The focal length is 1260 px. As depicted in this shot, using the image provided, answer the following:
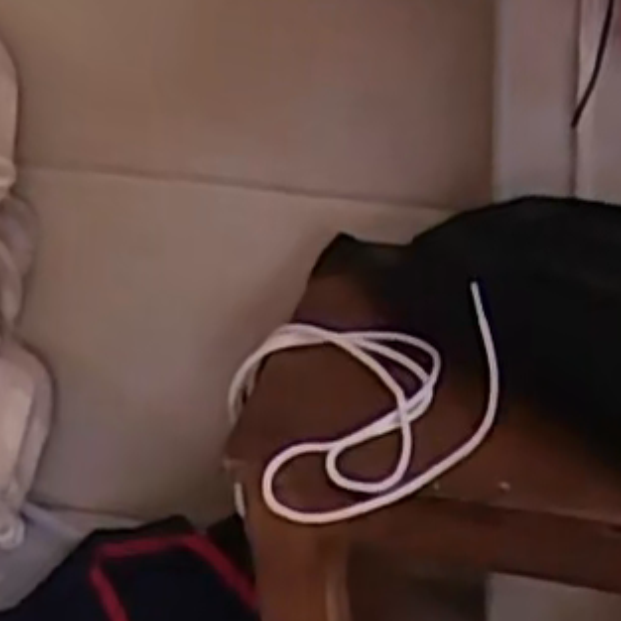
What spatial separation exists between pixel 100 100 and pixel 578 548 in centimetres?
61.7

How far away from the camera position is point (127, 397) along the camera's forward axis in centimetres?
118.0

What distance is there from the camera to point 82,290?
1.101 metres

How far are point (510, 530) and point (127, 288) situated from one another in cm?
55.1

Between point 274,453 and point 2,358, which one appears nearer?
point 274,453

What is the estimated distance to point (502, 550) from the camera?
2.087ft

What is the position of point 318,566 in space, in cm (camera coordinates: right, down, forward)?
(0.4, 14.6, 70.8)

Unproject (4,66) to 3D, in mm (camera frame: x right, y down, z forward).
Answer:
(-229, -182, 974)

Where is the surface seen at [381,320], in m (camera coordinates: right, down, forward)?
(0.042, 0.006, 0.735)

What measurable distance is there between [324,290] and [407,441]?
0.488 feet

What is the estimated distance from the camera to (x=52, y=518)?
47.26 inches

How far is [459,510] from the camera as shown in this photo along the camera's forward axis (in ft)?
2.073

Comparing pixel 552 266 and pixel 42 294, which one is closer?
pixel 552 266

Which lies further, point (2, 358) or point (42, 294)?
point (42, 294)

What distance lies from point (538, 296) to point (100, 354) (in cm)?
58.8

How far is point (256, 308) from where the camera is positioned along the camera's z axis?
105.6 cm

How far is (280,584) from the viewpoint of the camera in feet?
2.335

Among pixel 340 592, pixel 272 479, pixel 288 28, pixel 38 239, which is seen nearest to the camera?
pixel 272 479

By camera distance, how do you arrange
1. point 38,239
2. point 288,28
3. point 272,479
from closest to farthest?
point 272,479, point 288,28, point 38,239

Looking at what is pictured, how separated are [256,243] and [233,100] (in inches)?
4.87

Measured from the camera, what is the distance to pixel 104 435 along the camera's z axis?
120.1 centimetres

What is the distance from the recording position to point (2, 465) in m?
0.978

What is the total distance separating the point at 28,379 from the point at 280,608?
0.386 metres
